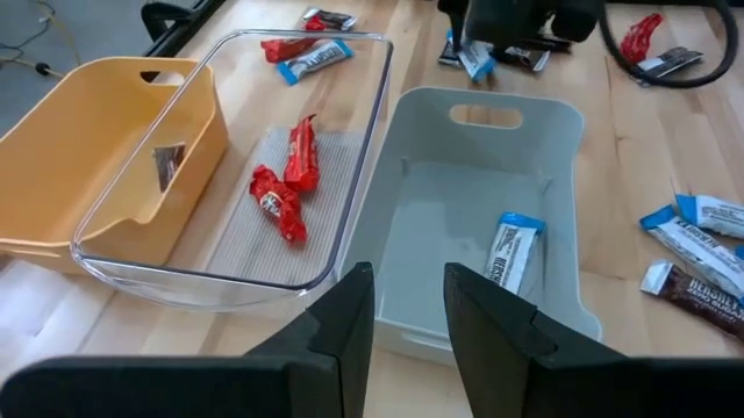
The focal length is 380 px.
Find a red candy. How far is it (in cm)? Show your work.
Position in the image: (277, 199)
Endpoints: (268, 213), (296, 193)
Apparent span = sqrt((296 - 268)^2 + (213 - 193)^2) = 34 px
True span ≈ 2.9 cm
Depth = focal length * true span / apparent span = 380 * 2.9 / 34 = 32.4 cm
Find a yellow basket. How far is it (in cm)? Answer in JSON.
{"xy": [68, 146], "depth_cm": 34.4}
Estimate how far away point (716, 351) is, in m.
0.246
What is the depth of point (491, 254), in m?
0.286
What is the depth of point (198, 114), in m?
0.353
